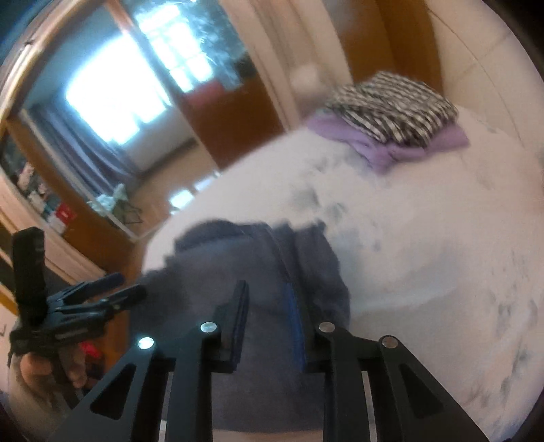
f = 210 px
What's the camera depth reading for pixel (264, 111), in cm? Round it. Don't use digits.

One hundred thirty centimetres.

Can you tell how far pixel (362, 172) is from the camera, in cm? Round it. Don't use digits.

Thirty centimetres.

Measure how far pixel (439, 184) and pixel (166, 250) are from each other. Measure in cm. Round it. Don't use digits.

Forty-eight centimetres.

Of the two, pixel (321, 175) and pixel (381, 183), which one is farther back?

Pixel (321, 175).

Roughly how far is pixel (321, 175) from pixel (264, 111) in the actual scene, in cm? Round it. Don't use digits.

One hundred twenty-three centimetres.

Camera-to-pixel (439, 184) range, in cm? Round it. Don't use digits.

Twenty-two centimetres.

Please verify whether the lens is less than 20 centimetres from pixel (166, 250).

No.

